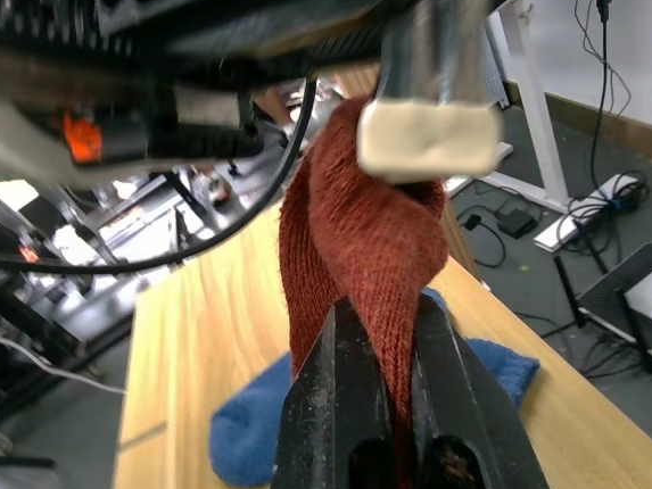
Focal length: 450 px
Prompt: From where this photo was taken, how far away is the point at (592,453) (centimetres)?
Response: About 19.4 cm from the camera.

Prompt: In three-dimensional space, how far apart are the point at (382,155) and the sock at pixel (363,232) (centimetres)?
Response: Just about 1.6 cm.

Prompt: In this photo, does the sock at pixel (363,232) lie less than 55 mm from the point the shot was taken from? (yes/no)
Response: No

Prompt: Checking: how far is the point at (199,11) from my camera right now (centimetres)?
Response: Looks like 7.9 cm.

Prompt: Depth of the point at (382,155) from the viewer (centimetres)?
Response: Estimated at 6.7 cm.

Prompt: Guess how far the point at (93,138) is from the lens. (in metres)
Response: 0.094 m.

